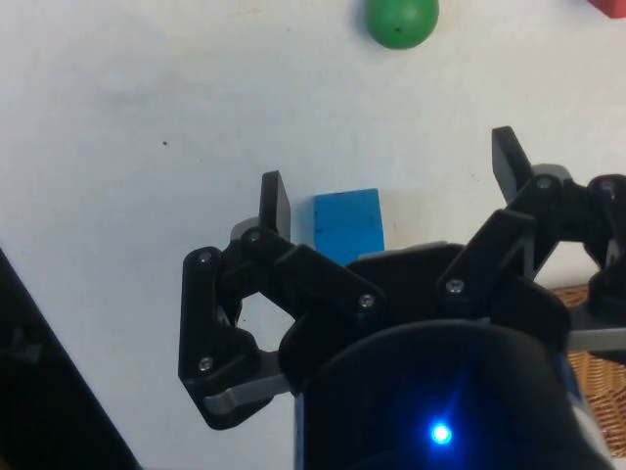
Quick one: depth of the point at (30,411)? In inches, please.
about 70.3 inches

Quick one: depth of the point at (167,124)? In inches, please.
about 16.9 inches

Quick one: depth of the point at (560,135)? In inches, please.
about 16.8 inches

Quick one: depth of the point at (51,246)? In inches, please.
about 19.6 inches

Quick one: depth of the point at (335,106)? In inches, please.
about 16.4 inches

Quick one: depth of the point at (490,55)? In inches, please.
about 15.5 inches

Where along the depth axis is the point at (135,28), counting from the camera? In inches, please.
about 15.3 inches

